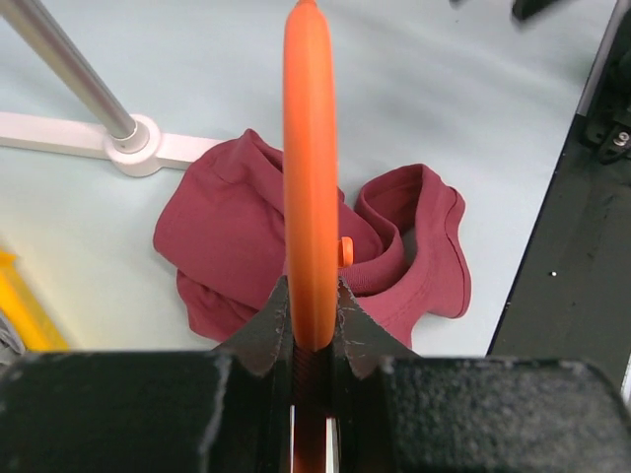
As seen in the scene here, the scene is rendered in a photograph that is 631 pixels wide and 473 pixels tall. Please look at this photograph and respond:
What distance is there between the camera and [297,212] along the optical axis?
74 mm

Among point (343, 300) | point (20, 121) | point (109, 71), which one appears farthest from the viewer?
point (109, 71)

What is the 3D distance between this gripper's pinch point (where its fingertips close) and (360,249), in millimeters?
207

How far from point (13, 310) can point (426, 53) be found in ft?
1.55

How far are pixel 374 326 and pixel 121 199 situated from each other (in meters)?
0.37

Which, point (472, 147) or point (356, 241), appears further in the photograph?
point (472, 147)

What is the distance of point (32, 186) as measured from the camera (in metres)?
0.39

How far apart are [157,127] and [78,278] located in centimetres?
16.5

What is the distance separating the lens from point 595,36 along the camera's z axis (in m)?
0.46

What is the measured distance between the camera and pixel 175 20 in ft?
1.45

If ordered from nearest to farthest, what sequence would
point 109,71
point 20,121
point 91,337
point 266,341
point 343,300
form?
point 266,341 → point 343,300 → point 91,337 → point 20,121 → point 109,71

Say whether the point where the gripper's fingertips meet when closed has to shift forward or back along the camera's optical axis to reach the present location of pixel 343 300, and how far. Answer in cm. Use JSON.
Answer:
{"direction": "back", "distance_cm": 3.4}

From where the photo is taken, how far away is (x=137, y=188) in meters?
0.39

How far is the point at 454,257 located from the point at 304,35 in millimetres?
312

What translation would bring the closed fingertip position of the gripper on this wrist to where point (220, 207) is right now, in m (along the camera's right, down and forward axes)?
(-0.085, -0.046, 0.192)

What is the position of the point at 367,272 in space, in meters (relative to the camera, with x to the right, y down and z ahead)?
(0.041, 0.028, 0.324)

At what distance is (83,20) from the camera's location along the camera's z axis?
1.446 feet

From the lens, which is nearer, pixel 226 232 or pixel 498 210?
pixel 226 232

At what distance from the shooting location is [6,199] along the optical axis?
0.38 meters

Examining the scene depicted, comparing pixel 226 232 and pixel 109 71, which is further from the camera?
pixel 109 71

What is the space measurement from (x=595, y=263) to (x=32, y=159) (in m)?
0.58

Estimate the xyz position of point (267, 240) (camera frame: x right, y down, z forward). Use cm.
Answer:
(-4.5, 0.1, 33.8)

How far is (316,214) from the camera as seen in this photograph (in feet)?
0.24

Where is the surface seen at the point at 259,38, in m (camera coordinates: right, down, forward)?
(-0.068, -0.230, 0.439)

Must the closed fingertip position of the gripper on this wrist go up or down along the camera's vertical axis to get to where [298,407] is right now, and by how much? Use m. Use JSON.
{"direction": "down", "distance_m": 0.023}

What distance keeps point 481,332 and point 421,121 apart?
8.94 inches

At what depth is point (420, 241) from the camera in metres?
0.33
